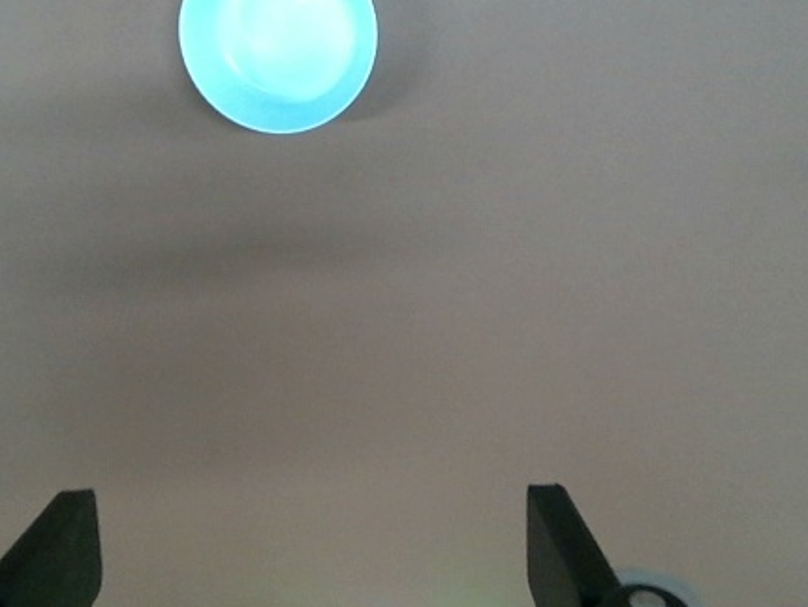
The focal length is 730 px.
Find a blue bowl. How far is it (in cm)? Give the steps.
Pixel: (275, 25)
Opposite edges: (179, 31), (376, 31)
Span in the image = 376 − 179 = 197 px
True span ≈ 12.3 cm
Distance = focal length × true span ÷ span in the image = 730 × 12.3 ÷ 197 = 45.6 cm
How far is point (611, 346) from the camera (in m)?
0.550
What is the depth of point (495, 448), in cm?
58.1
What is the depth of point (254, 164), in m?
0.511
